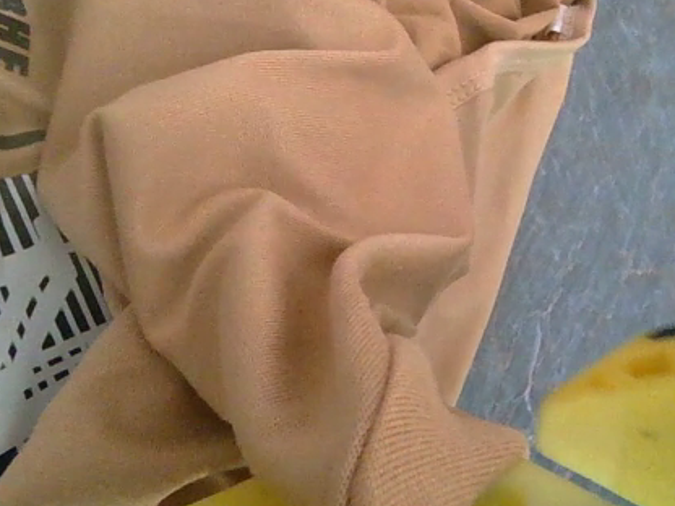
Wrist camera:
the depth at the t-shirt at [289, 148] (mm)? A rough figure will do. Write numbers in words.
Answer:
one hundred eleven millimetres
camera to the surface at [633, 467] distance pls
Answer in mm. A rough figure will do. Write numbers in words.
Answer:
one hundred forty-nine millimetres
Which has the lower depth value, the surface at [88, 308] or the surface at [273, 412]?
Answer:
the surface at [273, 412]
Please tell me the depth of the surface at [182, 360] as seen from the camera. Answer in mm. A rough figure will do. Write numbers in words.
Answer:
ninety-seven millimetres
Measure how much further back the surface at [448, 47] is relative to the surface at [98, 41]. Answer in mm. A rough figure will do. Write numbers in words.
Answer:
seventy-three millimetres
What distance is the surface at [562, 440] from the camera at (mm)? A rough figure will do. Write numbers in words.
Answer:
one hundred fifty-two millimetres
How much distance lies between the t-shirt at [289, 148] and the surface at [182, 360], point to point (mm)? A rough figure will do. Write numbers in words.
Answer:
thirty-nine millimetres
